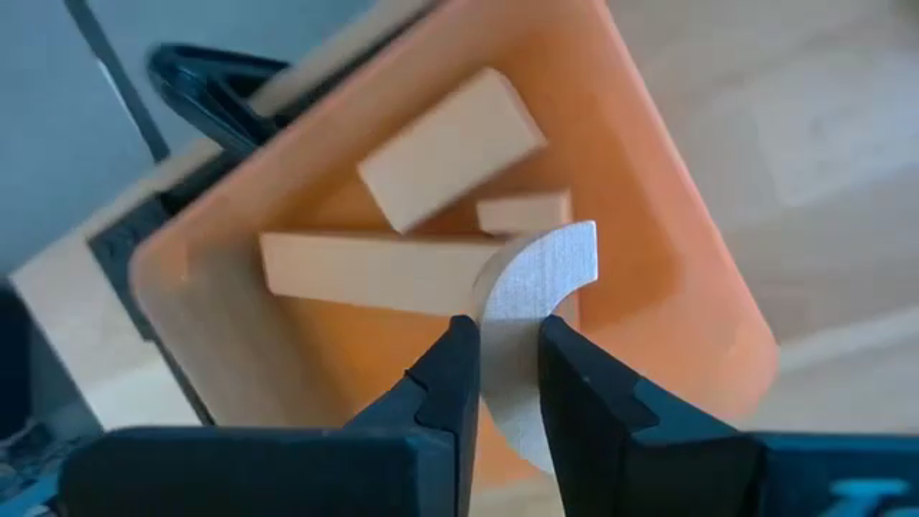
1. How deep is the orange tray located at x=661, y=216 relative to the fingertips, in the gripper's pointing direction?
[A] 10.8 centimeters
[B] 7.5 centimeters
B
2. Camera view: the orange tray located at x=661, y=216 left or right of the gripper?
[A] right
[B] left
A
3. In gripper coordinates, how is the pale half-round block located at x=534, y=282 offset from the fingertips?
0.6 centimeters right / 1.6 centimeters up / 0.0 centimeters back.
